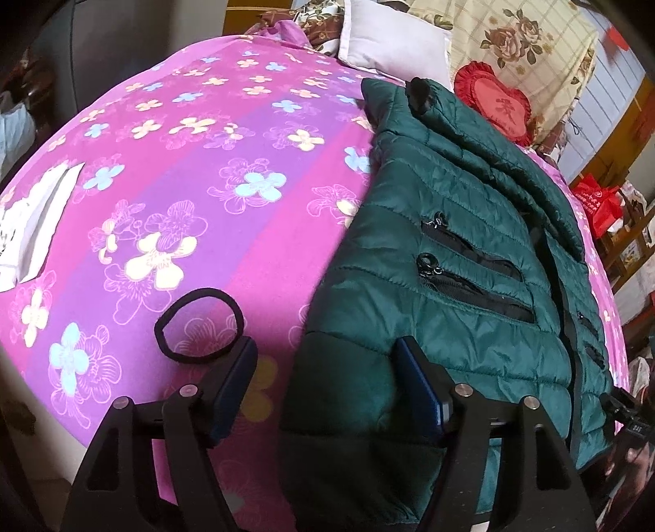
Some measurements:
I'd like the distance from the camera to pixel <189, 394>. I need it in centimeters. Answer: roughly 7 centimeters
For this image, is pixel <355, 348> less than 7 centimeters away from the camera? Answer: no
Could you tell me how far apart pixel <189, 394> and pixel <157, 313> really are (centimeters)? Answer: roughly 7 centimeters
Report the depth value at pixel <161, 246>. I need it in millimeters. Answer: roughly 132 millimeters
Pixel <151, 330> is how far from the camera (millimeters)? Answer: roughly 108 millimeters
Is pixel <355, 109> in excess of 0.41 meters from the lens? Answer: no
